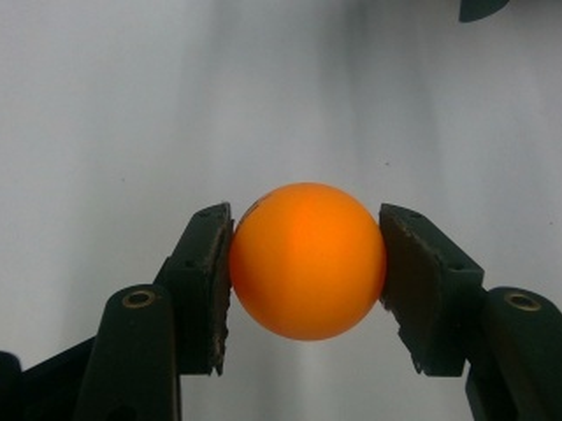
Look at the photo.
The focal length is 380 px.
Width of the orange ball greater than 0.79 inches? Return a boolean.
true

